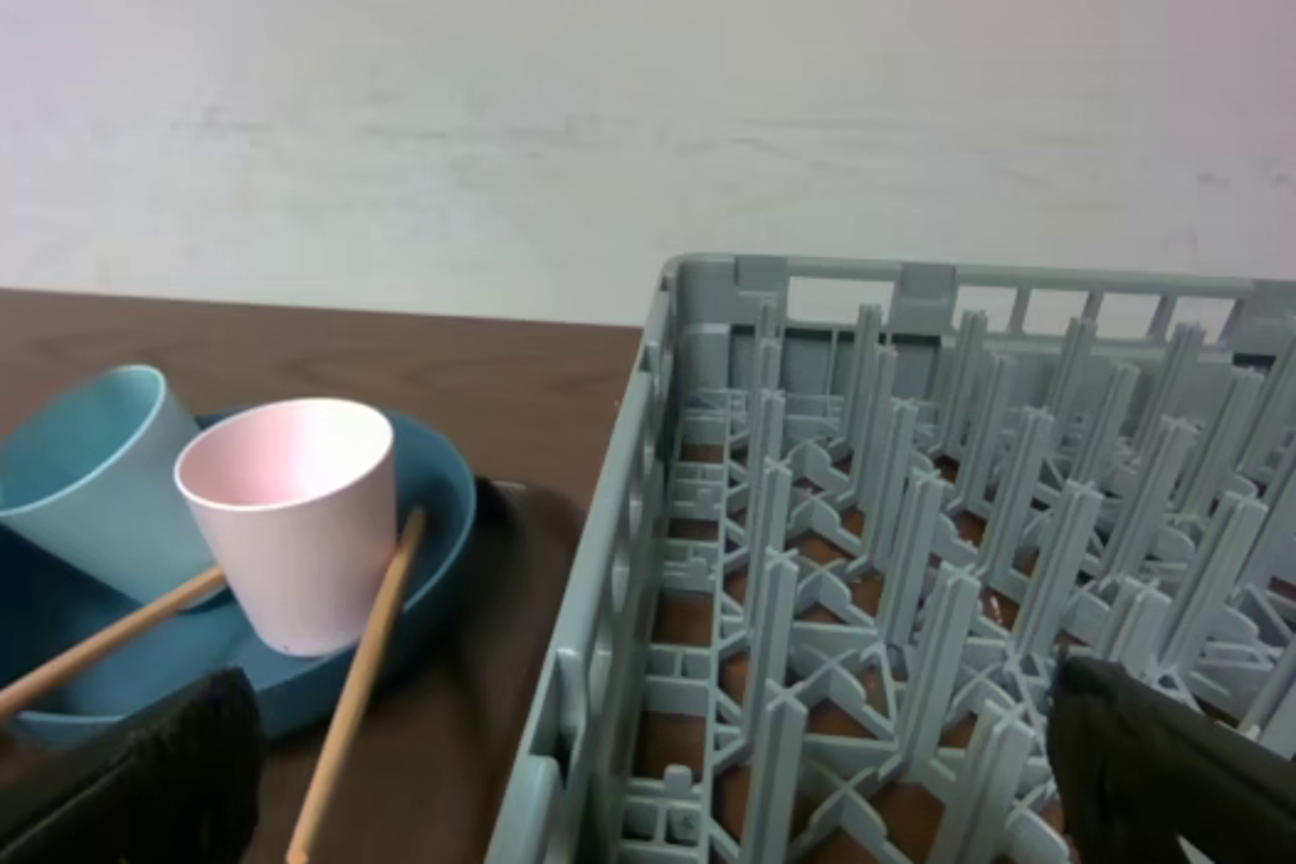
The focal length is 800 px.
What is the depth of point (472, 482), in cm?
34.6
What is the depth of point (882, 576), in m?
0.36
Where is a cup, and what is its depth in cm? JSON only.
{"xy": [285, 477], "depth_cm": 32.7}
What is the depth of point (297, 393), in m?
0.53
